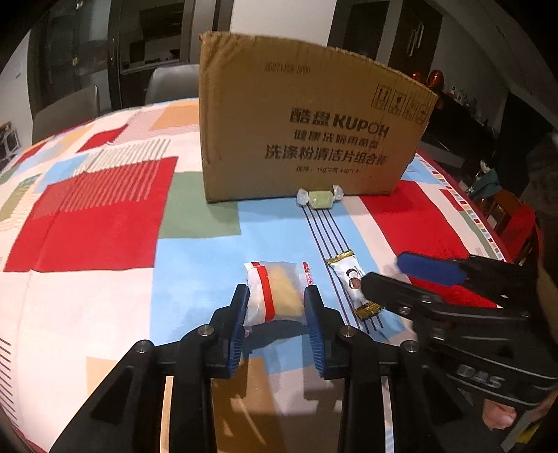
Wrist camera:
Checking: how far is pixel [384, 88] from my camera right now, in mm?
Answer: 134
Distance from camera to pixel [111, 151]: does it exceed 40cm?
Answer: no
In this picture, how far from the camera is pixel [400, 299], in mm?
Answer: 96
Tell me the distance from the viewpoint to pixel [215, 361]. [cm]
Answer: 6.6
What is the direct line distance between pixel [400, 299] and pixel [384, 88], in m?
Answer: 0.167
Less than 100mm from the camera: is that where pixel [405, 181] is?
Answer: no
